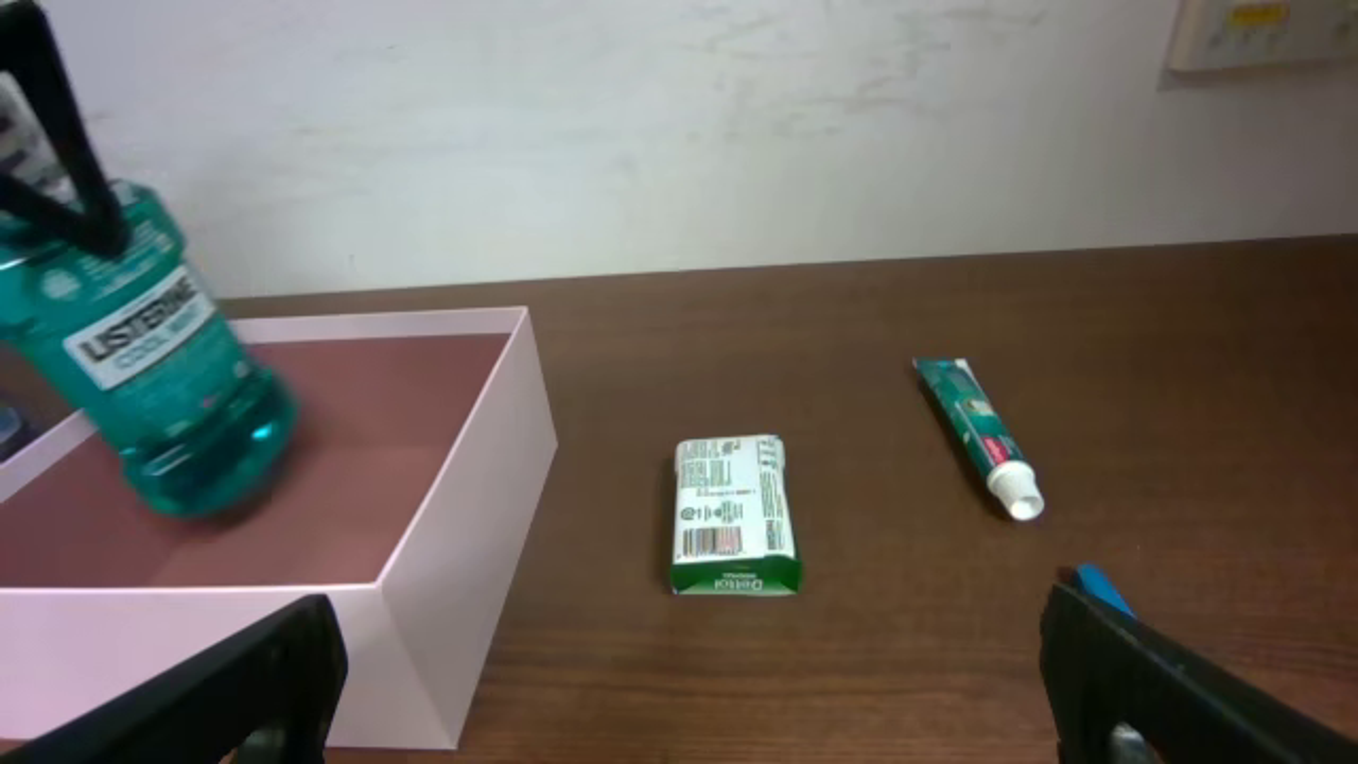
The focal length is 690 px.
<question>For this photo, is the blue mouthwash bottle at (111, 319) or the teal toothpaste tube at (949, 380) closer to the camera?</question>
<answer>The nearer one is the blue mouthwash bottle.</answer>
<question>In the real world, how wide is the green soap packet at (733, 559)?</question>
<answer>5 cm</answer>
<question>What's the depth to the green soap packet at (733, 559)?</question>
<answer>29 cm.</answer>
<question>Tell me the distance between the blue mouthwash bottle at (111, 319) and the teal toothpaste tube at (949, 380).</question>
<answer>approx 41 cm</answer>
